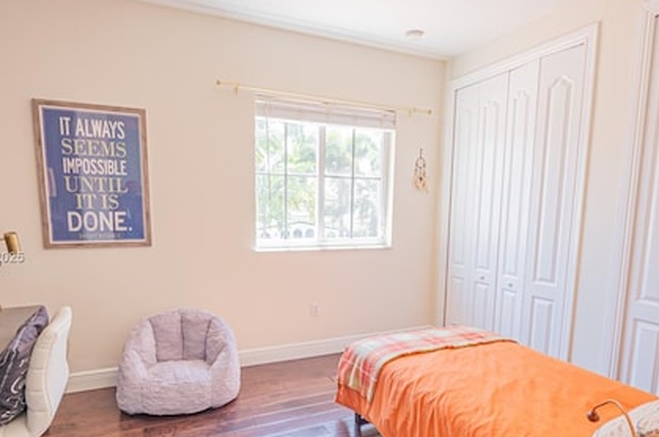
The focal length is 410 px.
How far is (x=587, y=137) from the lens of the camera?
2910mm

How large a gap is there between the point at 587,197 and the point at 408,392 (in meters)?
1.93

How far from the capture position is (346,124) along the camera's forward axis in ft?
12.3

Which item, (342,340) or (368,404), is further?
(342,340)

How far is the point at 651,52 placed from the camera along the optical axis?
258 cm

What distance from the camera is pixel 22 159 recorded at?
110 inches

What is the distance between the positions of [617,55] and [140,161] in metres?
3.29

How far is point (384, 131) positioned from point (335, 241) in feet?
3.68

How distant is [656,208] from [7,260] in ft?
13.6

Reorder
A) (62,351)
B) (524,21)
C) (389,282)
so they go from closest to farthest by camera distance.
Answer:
(62,351) < (524,21) < (389,282)

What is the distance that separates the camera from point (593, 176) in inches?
113

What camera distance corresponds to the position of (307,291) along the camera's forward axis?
12.1 ft

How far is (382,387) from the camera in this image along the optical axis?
2170 mm

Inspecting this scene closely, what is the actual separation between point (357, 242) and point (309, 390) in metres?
1.49

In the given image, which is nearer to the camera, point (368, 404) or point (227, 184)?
point (368, 404)

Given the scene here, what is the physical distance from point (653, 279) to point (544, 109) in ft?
4.66

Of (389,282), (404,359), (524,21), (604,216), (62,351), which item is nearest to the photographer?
(62,351)

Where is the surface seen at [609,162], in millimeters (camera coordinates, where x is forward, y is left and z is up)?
(2782, -1834, 350)

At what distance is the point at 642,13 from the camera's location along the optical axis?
2626mm

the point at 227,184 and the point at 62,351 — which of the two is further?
the point at 227,184

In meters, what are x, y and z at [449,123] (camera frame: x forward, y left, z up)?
(4.12, -1.15, 0.89)

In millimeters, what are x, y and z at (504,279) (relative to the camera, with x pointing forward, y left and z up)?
(3464, -1468, -526)

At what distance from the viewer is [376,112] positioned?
12.8 ft
